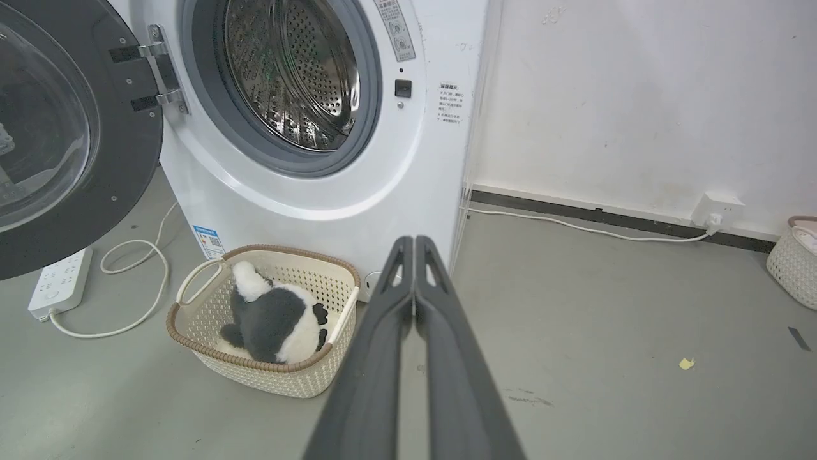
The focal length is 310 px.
### Can you confirm whether the wall socket is narrower than 10in? (Y/N)
Y

### If the power strip were picked up and set down at the wall socket, which way would it have moved across the image: left or right?
Right

### Which side of the wall socket is the hinge on in the image, left or right?
Left

### What depth direction, closer to the camera or farther from it, takes the power strip to the hinge?
Closer

### What depth direction, closer to the camera or farther from it, takes the wall socket to the hinge?
Closer

### On screen, must the power strip move down or up to reach the hinge?
Up

